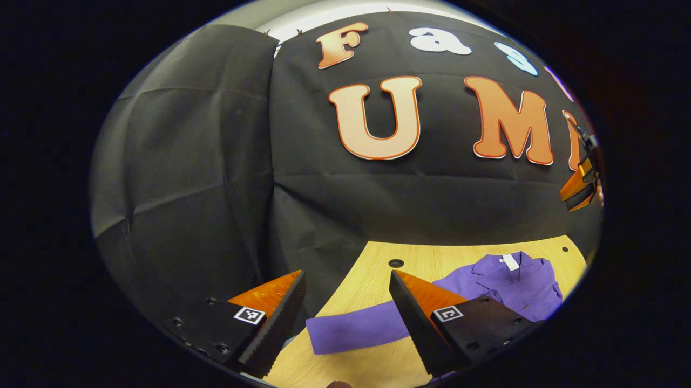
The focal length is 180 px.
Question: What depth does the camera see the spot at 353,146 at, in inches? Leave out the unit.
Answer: 23.6

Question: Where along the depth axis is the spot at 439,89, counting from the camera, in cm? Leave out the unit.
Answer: 38.9

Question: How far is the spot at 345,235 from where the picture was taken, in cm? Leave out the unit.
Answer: 77.1

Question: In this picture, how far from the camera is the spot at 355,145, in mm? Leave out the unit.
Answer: 594

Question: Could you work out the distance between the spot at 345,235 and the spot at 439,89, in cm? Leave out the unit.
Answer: 76.6

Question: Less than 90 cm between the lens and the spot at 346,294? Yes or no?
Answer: Yes.

